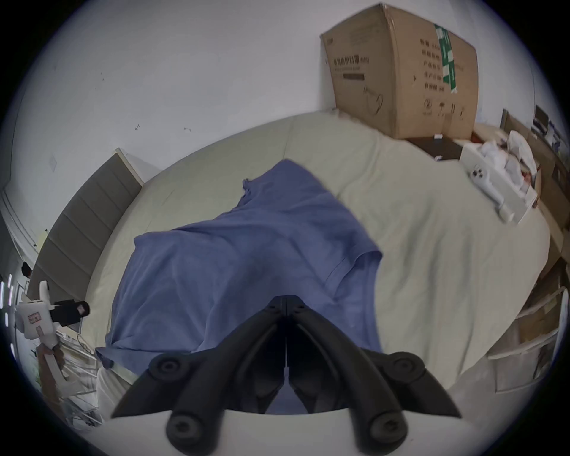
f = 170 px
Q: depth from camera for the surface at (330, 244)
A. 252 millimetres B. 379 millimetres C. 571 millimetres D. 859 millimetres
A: A
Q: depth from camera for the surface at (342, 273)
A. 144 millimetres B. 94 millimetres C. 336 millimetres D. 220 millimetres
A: D
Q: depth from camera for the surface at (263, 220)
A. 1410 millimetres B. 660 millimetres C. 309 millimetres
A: C
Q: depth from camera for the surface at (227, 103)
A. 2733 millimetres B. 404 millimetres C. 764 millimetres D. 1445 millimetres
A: C
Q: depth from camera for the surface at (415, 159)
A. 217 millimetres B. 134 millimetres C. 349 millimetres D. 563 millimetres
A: C
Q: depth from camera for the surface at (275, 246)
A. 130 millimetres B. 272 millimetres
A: B
